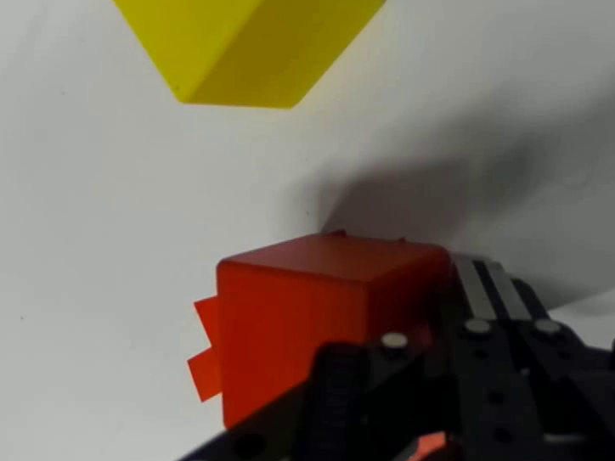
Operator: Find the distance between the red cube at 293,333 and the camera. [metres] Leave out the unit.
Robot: 0.148
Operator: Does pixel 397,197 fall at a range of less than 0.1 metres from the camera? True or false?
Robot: False
